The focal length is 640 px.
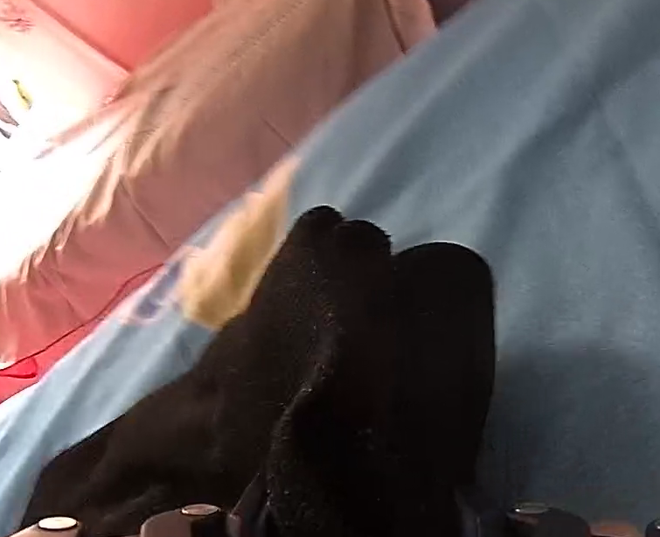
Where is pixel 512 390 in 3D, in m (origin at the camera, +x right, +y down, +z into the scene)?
(0.054, 0.036, 0.185)

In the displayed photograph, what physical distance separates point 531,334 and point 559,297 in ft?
0.05

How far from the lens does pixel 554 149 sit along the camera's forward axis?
22.7cm

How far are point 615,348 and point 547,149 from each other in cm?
9.1

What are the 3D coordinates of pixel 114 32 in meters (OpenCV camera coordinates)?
(-0.504, -0.557, 1.402)

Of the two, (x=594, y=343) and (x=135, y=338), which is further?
(x=135, y=338)

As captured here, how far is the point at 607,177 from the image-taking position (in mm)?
203

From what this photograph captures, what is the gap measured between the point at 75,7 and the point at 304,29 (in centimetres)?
89.2

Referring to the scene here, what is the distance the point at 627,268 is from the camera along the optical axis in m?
0.18

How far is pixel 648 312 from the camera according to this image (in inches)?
6.50

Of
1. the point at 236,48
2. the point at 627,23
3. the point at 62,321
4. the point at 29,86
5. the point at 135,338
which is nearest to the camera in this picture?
the point at 627,23

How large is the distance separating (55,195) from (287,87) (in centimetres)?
55.6

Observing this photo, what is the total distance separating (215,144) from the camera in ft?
2.70

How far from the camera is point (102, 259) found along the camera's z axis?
3.091 feet

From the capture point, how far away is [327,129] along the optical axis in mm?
371

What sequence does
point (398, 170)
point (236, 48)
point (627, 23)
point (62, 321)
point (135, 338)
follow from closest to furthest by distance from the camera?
1. point (627, 23)
2. point (398, 170)
3. point (135, 338)
4. point (236, 48)
5. point (62, 321)

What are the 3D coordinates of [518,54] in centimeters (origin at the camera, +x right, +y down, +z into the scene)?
(8.3, -9.7, 27.4)

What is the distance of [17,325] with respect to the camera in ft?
3.40

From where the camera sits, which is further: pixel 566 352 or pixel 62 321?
pixel 62 321

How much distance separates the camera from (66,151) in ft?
4.03

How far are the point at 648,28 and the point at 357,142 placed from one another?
0.16 meters

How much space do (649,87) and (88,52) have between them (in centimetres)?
147.8

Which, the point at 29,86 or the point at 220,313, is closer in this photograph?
the point at 220,313
